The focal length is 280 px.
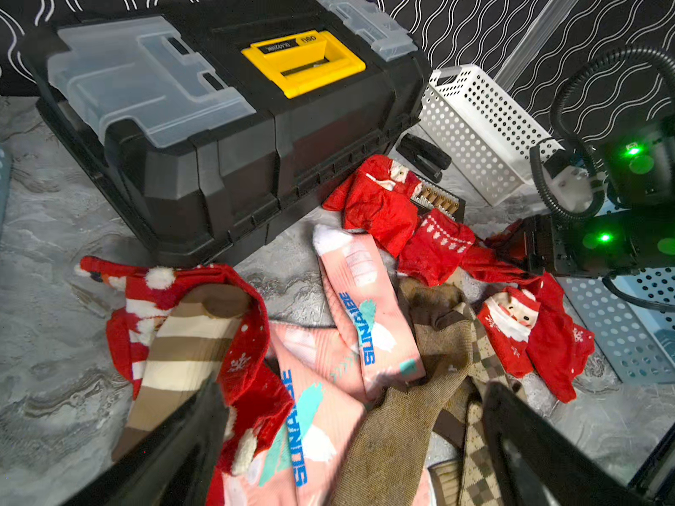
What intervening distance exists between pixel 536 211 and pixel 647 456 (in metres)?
0.403

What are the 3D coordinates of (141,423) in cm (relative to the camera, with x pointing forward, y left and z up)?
(25.5, 16.2, -13.4)

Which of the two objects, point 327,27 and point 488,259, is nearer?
point 327,27

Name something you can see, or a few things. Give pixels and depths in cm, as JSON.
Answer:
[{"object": "tan-brown sock", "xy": [184, 351], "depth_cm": 27.9}]

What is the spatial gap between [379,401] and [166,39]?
14.58 inches

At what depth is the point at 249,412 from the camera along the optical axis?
0.852ft

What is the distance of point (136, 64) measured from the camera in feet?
0.728

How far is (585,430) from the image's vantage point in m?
0.382

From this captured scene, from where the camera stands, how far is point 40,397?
26.6cm

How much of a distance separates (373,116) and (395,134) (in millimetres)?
76

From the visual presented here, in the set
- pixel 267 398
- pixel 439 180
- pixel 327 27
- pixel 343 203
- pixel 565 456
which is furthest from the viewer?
pixel 439 180

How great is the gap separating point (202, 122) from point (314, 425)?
262 millimetres

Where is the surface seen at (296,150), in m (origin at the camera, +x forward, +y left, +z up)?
(0.265, 0.037, 0.090)

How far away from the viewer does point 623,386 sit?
1.410ft

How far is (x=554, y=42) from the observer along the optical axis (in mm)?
601

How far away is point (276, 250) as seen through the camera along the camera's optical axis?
386mm

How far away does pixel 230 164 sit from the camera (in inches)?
8.60

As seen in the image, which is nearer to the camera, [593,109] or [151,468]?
[151,468]
